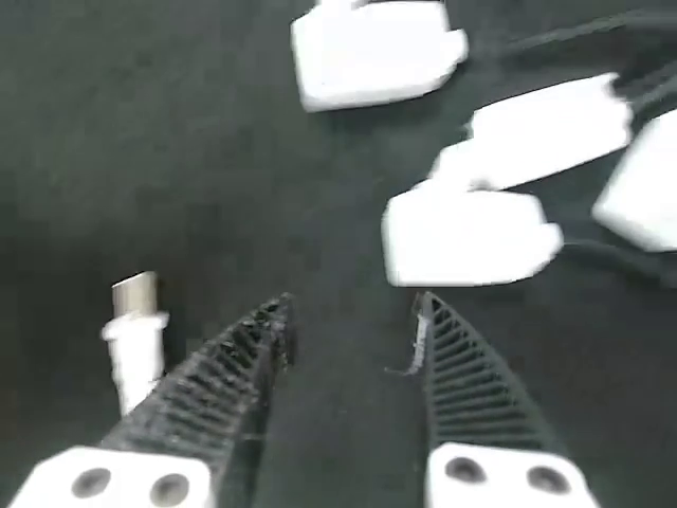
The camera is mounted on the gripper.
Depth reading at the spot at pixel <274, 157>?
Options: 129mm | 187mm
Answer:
187mm
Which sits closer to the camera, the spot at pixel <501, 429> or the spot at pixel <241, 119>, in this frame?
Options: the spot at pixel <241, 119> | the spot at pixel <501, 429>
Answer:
the spot at pixel <501, 429>
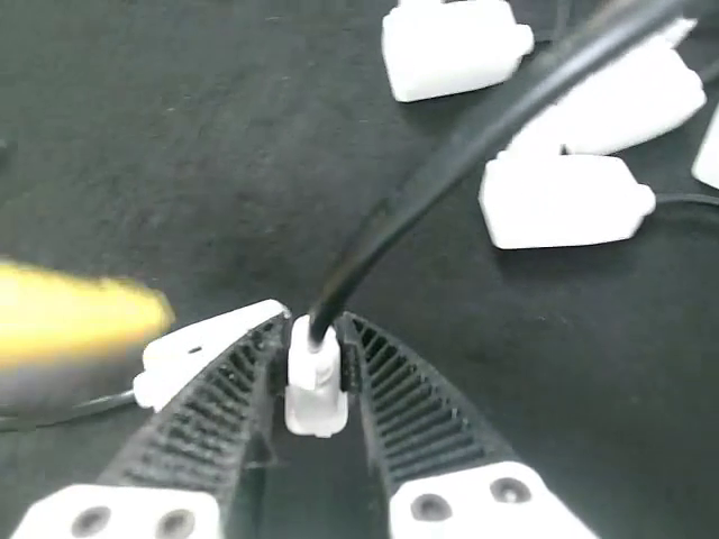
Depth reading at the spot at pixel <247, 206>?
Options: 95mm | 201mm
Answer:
201mm
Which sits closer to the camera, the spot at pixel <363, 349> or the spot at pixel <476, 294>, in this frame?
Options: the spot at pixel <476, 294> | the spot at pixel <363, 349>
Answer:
the spot at pixel <363, 349>
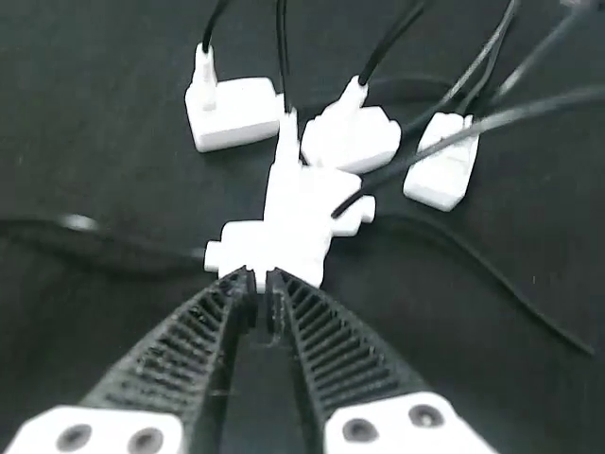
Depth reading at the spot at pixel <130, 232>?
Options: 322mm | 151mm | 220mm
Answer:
220mm
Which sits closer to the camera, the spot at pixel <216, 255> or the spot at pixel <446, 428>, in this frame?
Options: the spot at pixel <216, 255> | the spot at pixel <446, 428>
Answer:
the spot at pixel <446, 428>
